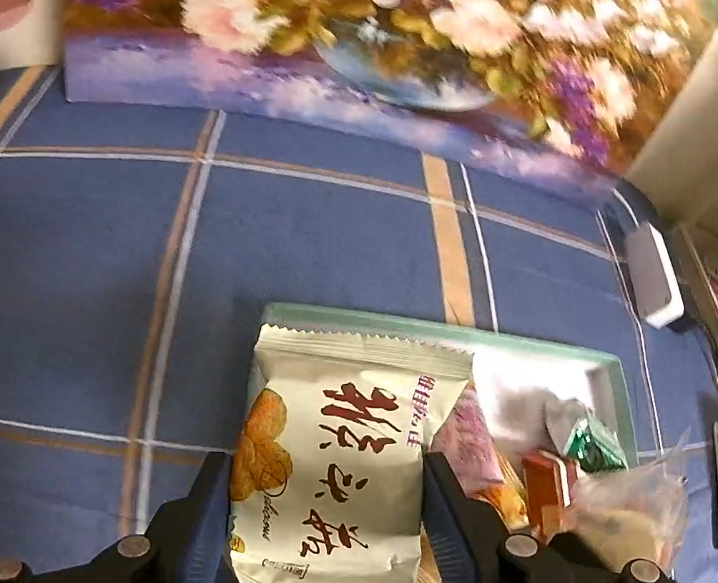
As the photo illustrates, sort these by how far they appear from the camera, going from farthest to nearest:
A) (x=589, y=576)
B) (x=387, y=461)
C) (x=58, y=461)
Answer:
(x=58, y=461) > (x=387, y=461) > (x=589, y=576)

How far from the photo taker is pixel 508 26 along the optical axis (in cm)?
31.3

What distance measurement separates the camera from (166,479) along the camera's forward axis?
0.203 meters

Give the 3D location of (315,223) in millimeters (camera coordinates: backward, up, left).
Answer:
(-323, 51, 32)

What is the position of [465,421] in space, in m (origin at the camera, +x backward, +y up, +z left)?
(-0.225, -0.069, -0.059)

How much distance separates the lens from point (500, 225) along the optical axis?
39.2cm

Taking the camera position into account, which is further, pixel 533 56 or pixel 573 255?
pixel 573 255

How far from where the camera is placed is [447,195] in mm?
388

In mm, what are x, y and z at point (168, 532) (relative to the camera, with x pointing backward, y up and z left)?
(-70, -46, 37)

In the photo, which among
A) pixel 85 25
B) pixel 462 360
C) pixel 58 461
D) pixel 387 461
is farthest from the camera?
pixel 85 25

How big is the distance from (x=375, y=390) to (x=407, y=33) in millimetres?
325

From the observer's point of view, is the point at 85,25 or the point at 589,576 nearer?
the point at 589,576

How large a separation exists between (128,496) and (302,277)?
0.177 metres

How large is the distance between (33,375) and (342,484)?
21.8cm

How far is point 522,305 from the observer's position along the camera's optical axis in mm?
350

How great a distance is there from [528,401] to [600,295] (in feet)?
0.565

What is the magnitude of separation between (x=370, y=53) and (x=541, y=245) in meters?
0.235

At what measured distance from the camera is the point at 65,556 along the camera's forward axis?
0.161m

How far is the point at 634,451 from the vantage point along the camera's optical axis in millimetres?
278

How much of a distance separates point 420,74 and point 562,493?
13.41 inches

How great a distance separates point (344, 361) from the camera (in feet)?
0.370

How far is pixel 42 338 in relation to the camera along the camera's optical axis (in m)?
0.217

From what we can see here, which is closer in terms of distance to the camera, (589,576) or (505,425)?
(589,576)
